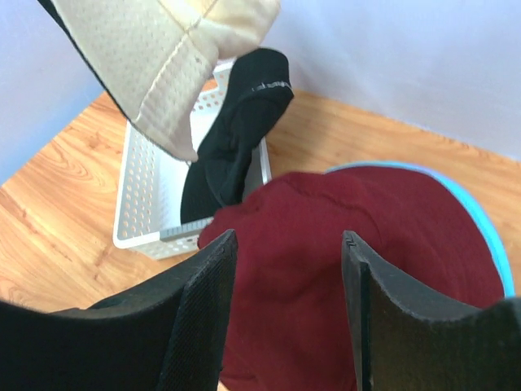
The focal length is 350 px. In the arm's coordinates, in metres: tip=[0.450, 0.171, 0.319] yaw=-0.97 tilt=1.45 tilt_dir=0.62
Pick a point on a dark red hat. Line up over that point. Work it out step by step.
Dark red hat: at (392, 201)
Going straight down, the gripper lands at: (303, 266)
Offset right in the image ≈ 0.050 m
Offset up in the image ≈ 0.042 m
Image right, in the arm's axes = (cos(yaw), sin(yaw)) = (cos(-0.97), sin(-0.97)) = (0.565, -0.825)
Image up, in the arm's axes = (-sin(yaw), cos(yaw)) = (0.825, 0.565)
Move = offset right × image right + offset up × image up = 0.050 × (0.565, -0.825) + 0.042 × (0.825, 0.565) = (0.063, -0.018) m
New position = tip + move = (0.450, 0.171) + (0.063, -0.018) = (0.513, 0.153) m
Length of the move = √(0.063² + (-0.018)²) = 0.066 m
Already lined up (within 0.02 m)? 0.066 ≥ 0.02, so no
